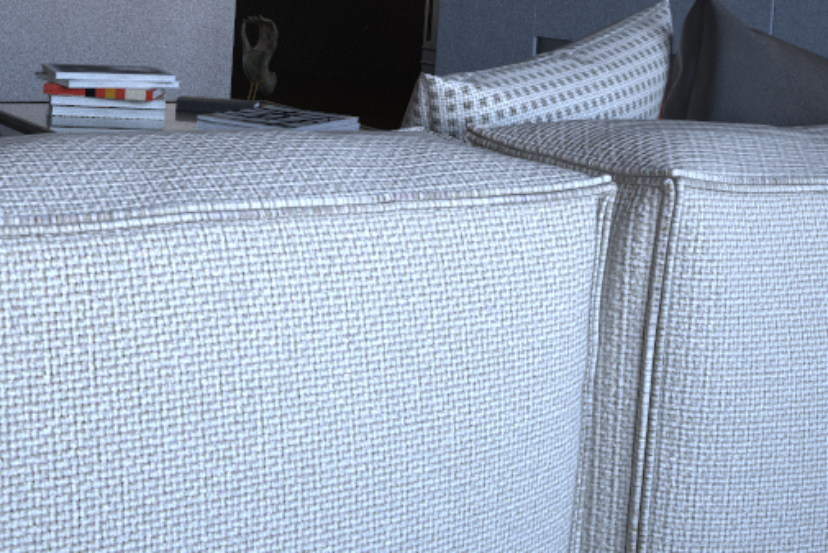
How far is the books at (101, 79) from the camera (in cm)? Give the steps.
Edges: (43, 79), (177, 80)
Actual size ~ 29.7 cm
Apparent size = sqrt((177 - 43)**2 + (80 - 79)**2) = 134 px
Focal length ~ 1450 px
Depth = focal length * actual size / apparent size = 1450 * 29.7 / 134 = 321.4 cm
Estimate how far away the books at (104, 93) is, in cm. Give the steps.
Edges: (43, 89), (165, 96)
Actual size ~ 27.0 cm
Apparent size = sqrt((165 - 43)**2 + (96 - 89)**2) = 122 px
Depth = focal length * actual size / apparent size = 1450 * 27.0 / 122 = 320.9 cm
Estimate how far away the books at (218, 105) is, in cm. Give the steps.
Edges: (175, 104), (252, 104)
Actual size ~ 17.8 cm
Apparent size = 252 - 175 = 77 px
Depth = focal length * actual size / apparent size = 1450 * 17.8 / 77 = 335.2 cm
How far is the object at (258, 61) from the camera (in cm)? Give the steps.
Edges: (254, 15), (254, 106)
Actual size ~ 22.0 cm
Apparent size = 106 - 15 = 91 px
Depth = focal length * actual size / apparent size = 1450 * 22.0 / 91 = 350.5 cm
